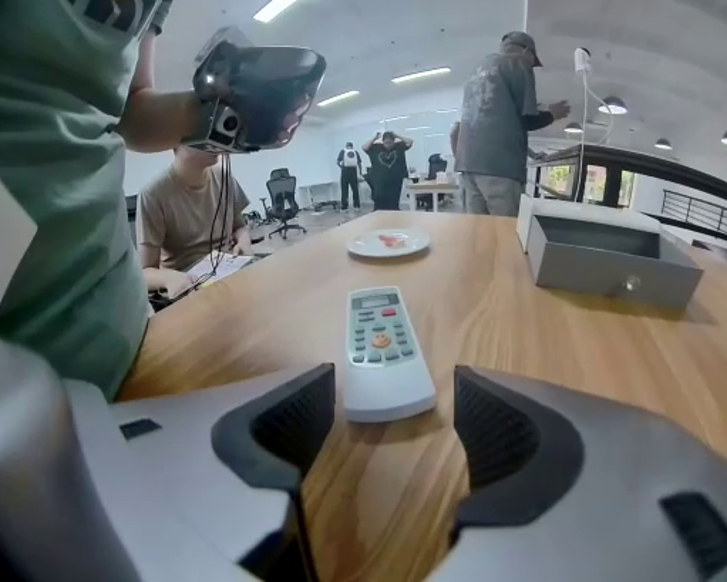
Tell me which of the white remote control at pixel (387,347) and the surface at (411,158) is more distant from the lens.
A) the white remote control at pixel (387,347)
B) the surface at (411,158)
Answer:
B
Tell me which of the surface at (273,175) and the white plate at pixel (387,245) is more distant from the lens.
A) the surface at (273,175)
B) the white plate at pixel (387,245)
Answer:
A
Tell me which of the surface at (467,228) and the surface at (451,83) is more distant from the lens.
A) the surface at (467,228)
B) the surface at (451,83)
Answer:
B
Tell me which of the surface at (342,281) and the surface at (494,152) is more distant from the lens.
A) the surface at (494,152)
B) the surface at (342,281)
Answer:
A
Camera-to-surface at (278,155) range?
A) 7812mm
B) 4578mm
Answer:
B
